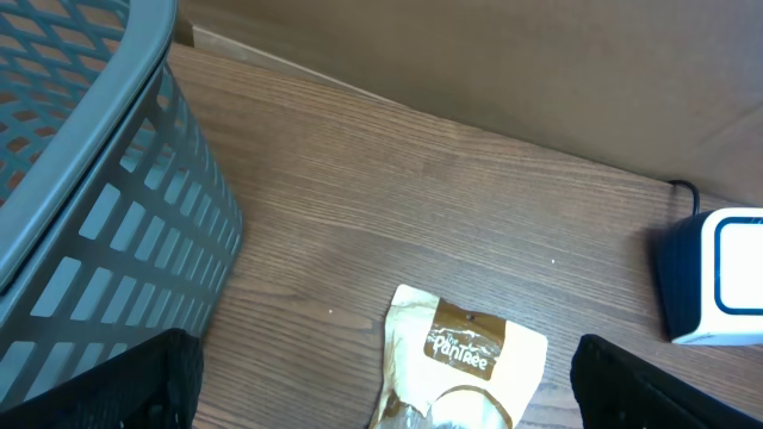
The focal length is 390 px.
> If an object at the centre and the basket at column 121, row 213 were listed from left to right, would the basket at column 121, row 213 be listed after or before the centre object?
Before
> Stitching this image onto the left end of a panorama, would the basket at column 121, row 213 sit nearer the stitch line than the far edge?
No
